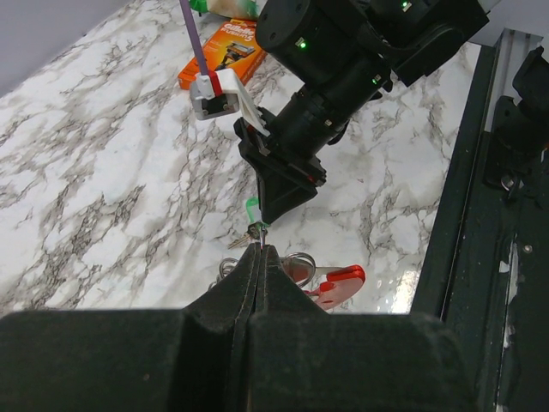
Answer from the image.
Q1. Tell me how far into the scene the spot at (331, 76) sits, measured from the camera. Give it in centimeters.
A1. Approx. 28 centimeters.

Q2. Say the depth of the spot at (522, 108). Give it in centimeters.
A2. Approx. 45 centimeters.

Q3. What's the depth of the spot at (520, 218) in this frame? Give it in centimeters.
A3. Approx. 44 centimeters.

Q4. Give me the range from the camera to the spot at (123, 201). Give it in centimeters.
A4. Approx. 45 centimeters.

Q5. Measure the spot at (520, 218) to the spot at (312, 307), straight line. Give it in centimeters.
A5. Approx. 48 centimeters.

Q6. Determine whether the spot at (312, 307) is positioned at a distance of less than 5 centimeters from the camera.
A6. No.

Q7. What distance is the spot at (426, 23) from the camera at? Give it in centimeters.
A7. Approx. 25 centimeters.

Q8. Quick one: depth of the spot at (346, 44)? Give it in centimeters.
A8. Approx. 26 centimeters.

